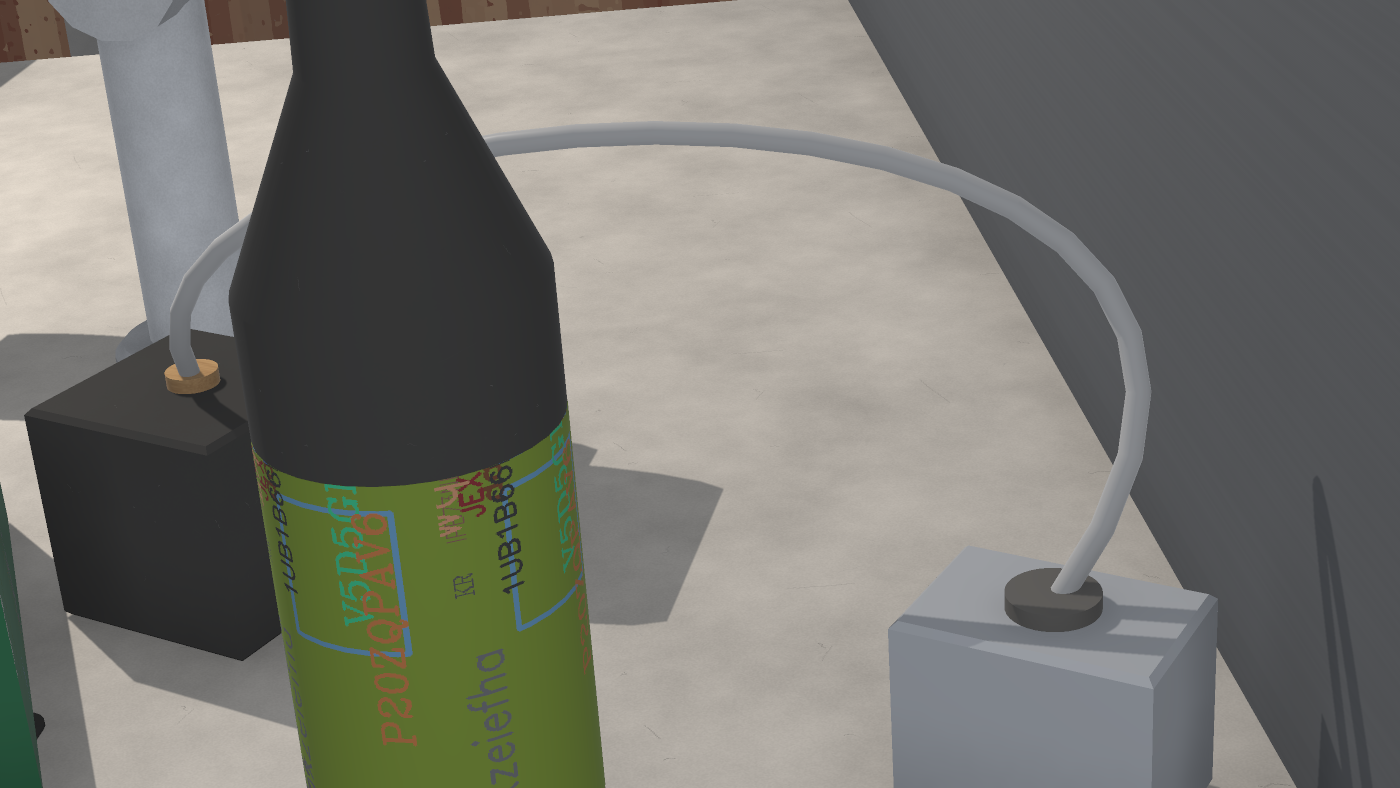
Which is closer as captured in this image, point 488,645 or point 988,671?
point 488,645

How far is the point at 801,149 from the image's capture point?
2.063 ft

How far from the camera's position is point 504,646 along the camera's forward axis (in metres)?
0.535

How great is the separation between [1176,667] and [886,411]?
30.4 cm

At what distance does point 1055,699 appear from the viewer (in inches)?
23.47

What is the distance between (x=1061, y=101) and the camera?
2.824 ft

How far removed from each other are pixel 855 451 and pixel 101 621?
0.922 ft

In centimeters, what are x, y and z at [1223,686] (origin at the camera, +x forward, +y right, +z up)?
(69.0, 15.9, -8.9)

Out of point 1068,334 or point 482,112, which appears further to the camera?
point 482,112

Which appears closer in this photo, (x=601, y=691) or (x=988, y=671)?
(x=988, y=671)

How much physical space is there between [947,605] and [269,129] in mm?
763

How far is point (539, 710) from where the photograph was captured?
548 mm

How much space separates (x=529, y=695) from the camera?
0.545m

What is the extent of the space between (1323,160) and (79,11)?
476 mm

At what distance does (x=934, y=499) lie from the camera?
2.675 ft

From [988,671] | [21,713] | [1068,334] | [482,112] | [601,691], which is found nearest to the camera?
[988,671]

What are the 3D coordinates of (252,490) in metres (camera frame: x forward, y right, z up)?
(0.730, -0.144, -0.031)

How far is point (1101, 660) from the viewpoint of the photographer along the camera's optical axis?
59.0 cm

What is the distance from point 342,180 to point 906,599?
1.034 ft

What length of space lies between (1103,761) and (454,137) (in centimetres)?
24.0

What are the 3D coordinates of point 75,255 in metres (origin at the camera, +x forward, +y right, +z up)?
(1.113, -0.307, 0.068)

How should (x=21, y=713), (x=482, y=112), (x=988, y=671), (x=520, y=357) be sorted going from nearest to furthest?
1. (x=520, y=357)
2. (x=988, y=671)
3. (x=21, y=713)
4. (x=482, y=112)

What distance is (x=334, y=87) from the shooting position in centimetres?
49.6
